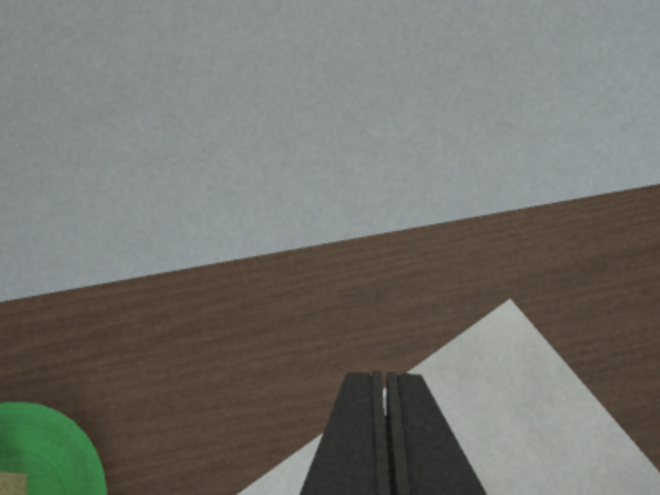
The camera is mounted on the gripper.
- Work out how far the spot at (322, 217) is from the camera's viewpoint. A rough figure will do. Say it as you would aloud.
- One hundred twenty-seven centimetres
- How long would a straight line from the spot at (322, 217) to the spot at (230, 94) be? A rough figure will do. Say it as you would aloud.
- Forty-four centimetres
- What's the distance from my viewpoint to the spot at (432, 22)? A rough figure will do. Say it as you would aloud.
- One hundred fifty centimetres
- What's the as-the-crow-flies distance from the spot at (48, 203) to the spot at (5, 135)? A rough figure will do. Say it as you would aloud.
- Twenty-six centimetres
- What's the range from the camera to the spot at (461, 130)? A rough figure will do. Say it as you would aloud.
- One hundred thirty-five centimetres
- How far away does the spot at (48, 203) sit from the point where this was shot? A rough figure will do. Say it as you would aloud.
- One hundred thirty-two centimetres
- If I'm looking through this camera, how far away is the spot at (5, 135)? A rough figure will do. Say it as you would aloud.
- One hundred forty centimetres
